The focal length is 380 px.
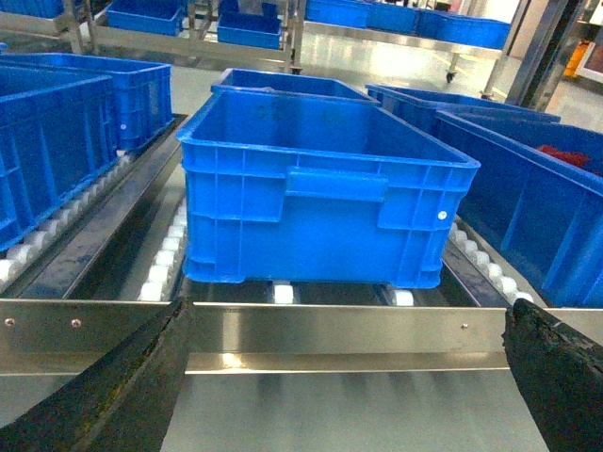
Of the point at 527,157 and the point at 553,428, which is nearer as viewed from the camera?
the point at 553,428

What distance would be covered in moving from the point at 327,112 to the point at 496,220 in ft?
1.288

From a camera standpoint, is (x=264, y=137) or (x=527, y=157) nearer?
(x=527, y=157)

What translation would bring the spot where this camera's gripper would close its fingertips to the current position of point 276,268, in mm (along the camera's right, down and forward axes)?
(-46, 18, 345)

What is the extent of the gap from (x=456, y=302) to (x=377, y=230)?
147mm

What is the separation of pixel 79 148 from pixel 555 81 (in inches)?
44.79

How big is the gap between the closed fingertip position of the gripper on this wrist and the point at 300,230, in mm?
322

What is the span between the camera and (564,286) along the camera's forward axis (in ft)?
1.596

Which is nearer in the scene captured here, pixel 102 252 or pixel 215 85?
pixel 102 252

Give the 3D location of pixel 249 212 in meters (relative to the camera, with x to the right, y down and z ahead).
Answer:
(-0.062, -0.023, 0.403)

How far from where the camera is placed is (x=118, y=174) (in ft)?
2.520

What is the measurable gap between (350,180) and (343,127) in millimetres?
458

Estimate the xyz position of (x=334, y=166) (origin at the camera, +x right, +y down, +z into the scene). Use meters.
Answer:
(0.028, -0.069, 0.385)

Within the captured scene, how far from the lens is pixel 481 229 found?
2.187 feet

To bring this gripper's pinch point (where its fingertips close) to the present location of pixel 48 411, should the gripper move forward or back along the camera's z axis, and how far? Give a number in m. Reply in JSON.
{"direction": "back", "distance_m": 0.038}

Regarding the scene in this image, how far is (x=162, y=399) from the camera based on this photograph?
88mm

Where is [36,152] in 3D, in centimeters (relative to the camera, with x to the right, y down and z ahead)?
(-35.8, -10.9, 49.6)

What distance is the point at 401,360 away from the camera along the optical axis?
0.454 metres

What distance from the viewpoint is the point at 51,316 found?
1.210 feet

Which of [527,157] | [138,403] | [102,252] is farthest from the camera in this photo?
[527,157]

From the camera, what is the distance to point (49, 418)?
0.202ft

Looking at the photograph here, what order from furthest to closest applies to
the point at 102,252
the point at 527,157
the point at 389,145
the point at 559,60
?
the point at 559,60
the point at 389,145
the point at 527,157
the point at 102,252

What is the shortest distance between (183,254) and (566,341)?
1.650 feet

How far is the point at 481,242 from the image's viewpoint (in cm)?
71.1

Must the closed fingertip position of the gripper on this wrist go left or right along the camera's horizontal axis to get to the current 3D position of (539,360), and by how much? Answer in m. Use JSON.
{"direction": "right", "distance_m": 0.043}

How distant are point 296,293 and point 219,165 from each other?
182 mm

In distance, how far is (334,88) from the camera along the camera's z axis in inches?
40.35
